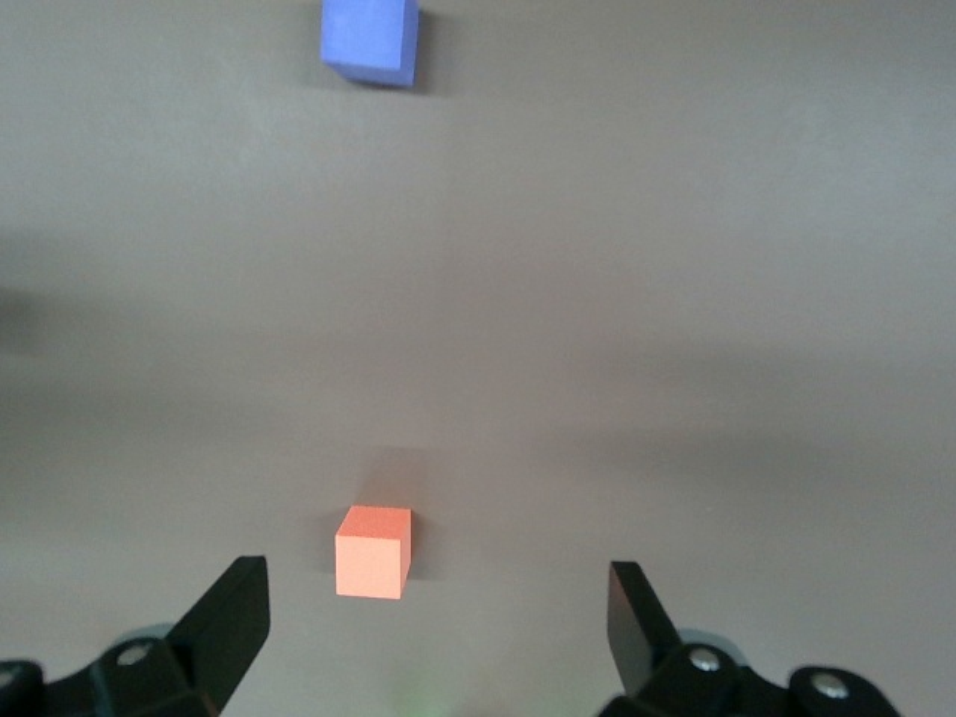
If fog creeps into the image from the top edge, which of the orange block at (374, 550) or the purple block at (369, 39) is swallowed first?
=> The purple block
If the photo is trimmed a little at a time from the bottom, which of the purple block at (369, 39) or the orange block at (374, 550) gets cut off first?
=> The orange block
